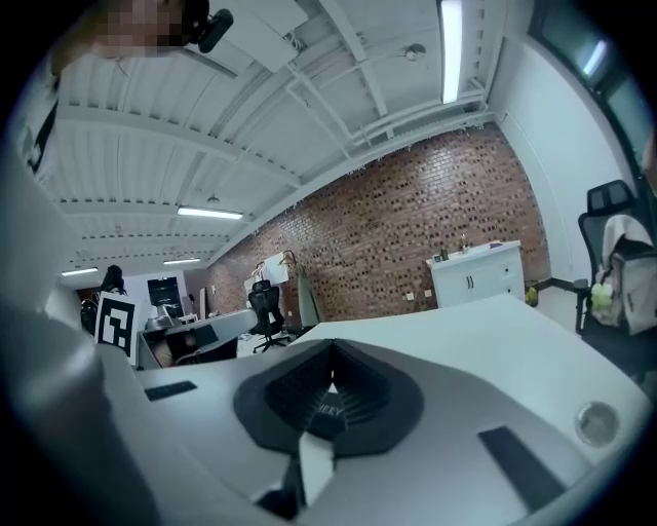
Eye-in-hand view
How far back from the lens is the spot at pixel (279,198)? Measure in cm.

~302.4 cm

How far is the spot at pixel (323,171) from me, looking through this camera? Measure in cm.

~254.4 cm

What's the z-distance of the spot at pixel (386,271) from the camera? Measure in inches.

~83.5 in

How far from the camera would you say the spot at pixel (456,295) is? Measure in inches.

~52.5 in

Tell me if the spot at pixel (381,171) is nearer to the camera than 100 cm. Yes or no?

no

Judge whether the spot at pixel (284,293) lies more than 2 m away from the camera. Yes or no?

yes

